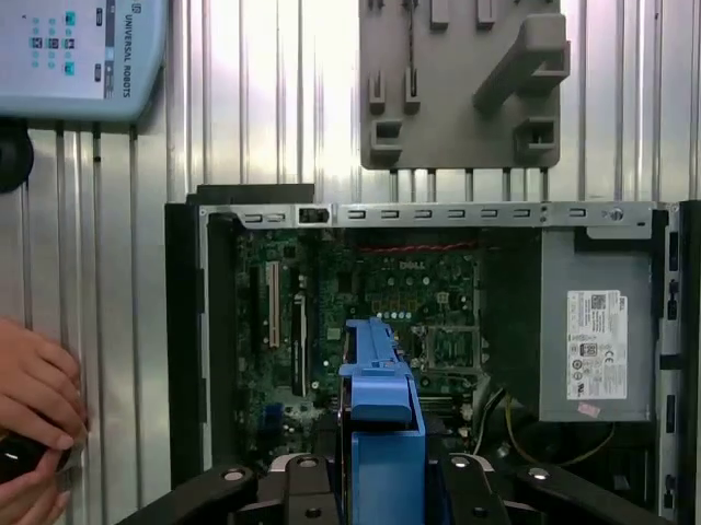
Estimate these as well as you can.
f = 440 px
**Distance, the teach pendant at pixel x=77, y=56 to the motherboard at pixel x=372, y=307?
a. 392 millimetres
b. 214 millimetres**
a

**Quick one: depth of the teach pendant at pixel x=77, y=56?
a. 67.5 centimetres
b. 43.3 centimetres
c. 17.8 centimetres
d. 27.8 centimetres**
b

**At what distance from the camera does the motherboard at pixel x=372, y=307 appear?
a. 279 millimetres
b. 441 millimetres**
b

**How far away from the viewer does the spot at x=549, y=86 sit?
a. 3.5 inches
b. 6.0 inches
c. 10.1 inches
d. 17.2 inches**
d

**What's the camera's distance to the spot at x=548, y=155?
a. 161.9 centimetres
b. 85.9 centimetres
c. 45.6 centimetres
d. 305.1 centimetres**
c

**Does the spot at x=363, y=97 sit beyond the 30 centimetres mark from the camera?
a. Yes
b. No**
a

